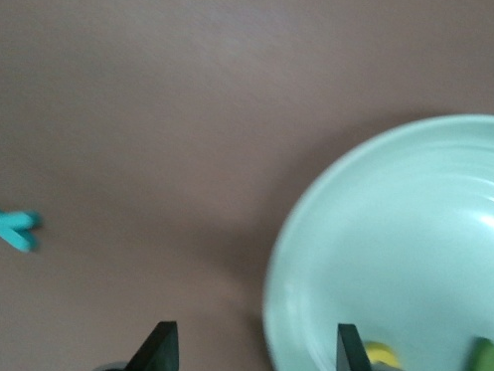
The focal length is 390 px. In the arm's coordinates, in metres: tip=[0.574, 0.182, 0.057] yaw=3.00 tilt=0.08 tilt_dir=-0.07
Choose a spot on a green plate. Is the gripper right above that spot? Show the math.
Green plate: at (461, 221)
Going straight down, the gripper lands at: (269, 305)
Gap right in the picture ≈ 0.103 m
Gap up in the picture ≈ 0.042 m
Picture right, in the arm's axes = (cos(yaw), sin(yaw)) = (cos(3.00), sin(3.00)) = (-0.990, 0.141)
Picture up, in the arm's axes = (-sin(yaw), cos(yaw)) = (-0.141, -0.990)
Move = gap right * picture right + gap up * picture up = 0.103 * (-0.990, 0.141) + 0.042 * (-0.141, -0.990) = (-0.108, -0.027) m
New position = tip + move = (0.574, 0.182) + (-0.108, -0.027) = (0.466, 0.155) m
Length of the move = sqrt((-0.108)^2 + (-0.027)^2) = 0.111 m
Lined up (within 0.02 m)? 0.111 >= 0.02, so no
